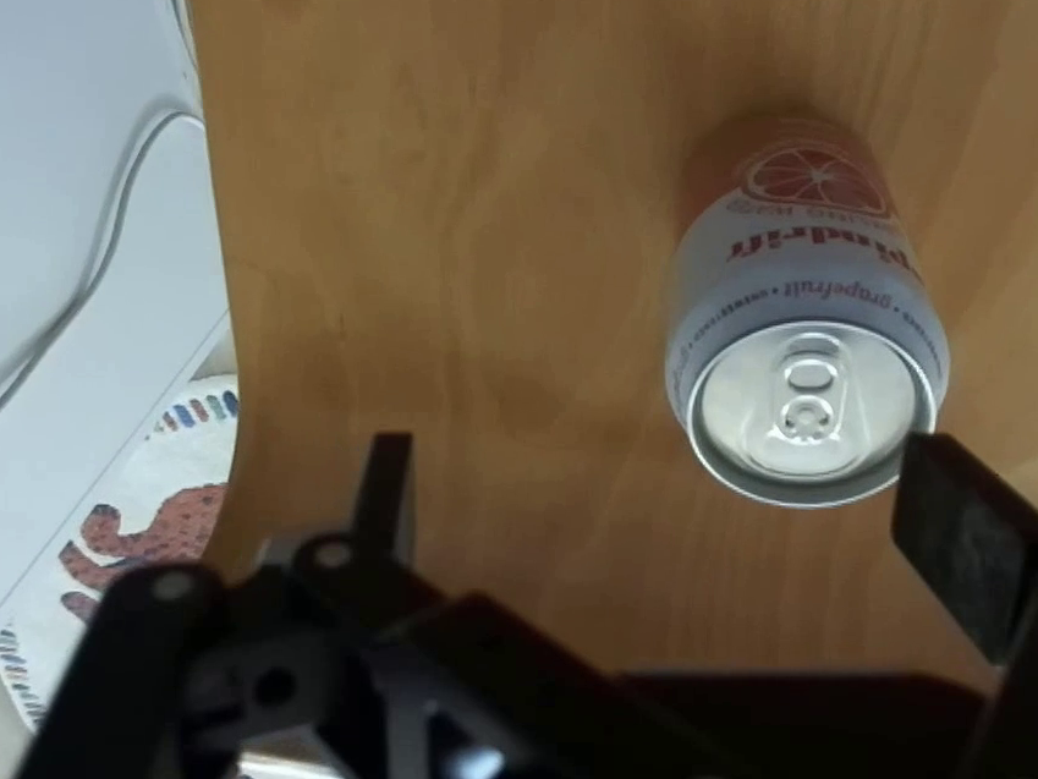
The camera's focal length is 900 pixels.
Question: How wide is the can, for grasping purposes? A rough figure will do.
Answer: The width across the can works out to 7 centimeters.

